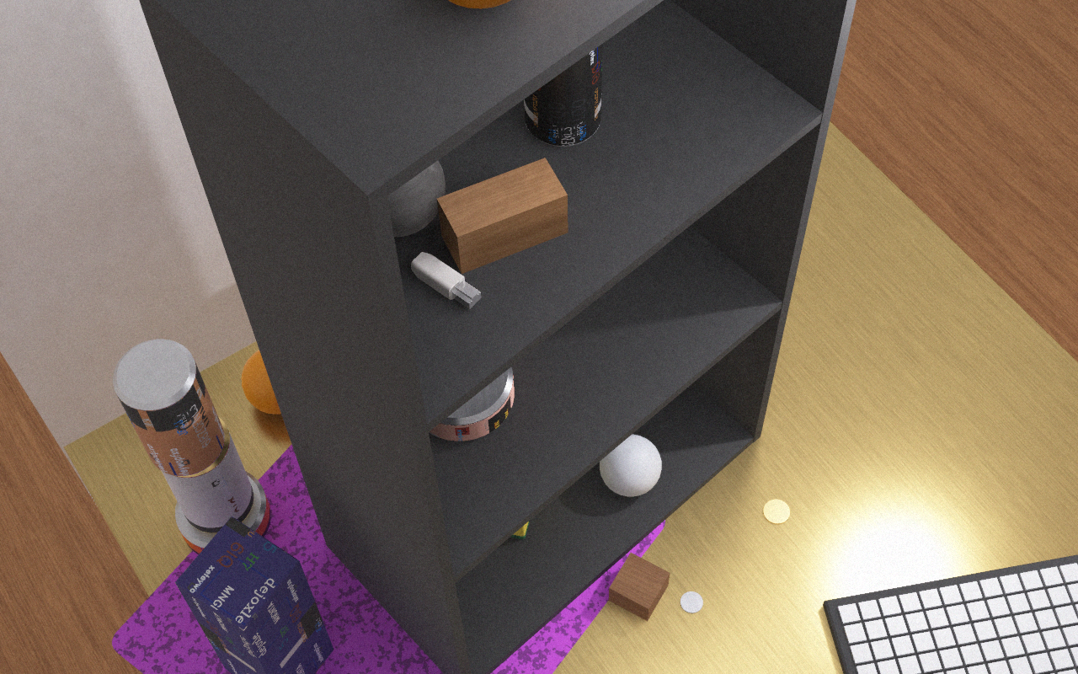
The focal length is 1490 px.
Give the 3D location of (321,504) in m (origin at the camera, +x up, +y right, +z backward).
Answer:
(-0.145, -0.189, -1.295)

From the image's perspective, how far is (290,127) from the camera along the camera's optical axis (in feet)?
2.41

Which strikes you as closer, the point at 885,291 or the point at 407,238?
the point at 407,238

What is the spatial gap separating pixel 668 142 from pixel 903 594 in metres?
0.55

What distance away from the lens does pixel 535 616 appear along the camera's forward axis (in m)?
1.35

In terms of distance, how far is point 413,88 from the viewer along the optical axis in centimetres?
74.5

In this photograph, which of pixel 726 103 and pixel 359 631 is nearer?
pixel 726 103

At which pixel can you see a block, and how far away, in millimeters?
[503, 215], 948 millimeters

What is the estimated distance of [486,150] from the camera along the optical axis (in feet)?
3.38

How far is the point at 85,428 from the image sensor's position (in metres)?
1.85

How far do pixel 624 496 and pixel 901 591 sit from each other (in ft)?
0.88

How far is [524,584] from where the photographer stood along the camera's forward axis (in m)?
1.37

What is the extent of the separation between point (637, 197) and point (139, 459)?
0.68 m

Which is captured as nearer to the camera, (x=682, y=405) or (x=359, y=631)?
(x=359, y=631)

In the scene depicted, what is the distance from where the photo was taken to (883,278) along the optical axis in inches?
61.16

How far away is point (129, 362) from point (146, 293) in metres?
0.56

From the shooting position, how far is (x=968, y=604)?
1343mm

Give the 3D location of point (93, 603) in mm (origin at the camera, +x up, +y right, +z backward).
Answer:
(-405, -678, -2267)
